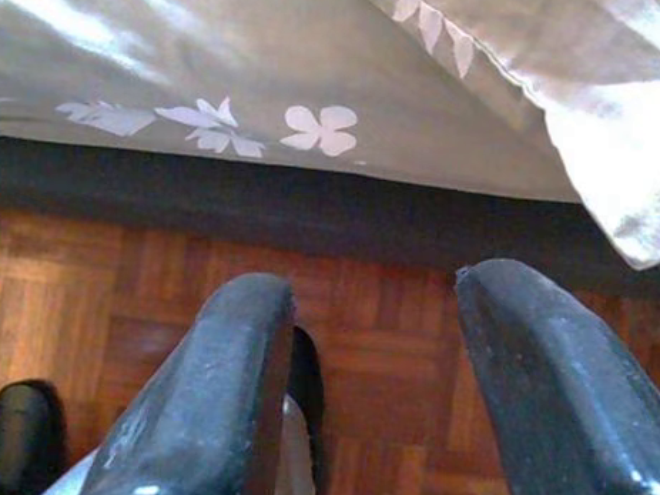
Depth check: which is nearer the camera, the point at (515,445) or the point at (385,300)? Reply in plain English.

The point at (515,445) is in front.

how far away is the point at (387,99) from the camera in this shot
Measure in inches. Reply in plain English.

10.3 in or so.

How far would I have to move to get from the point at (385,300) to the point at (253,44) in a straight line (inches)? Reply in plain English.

roughly 18.5 in

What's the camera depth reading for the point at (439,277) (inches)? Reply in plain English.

Its depth is about 26.6 in.

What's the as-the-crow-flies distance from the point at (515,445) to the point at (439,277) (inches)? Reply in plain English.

Looks like 23.9 in.

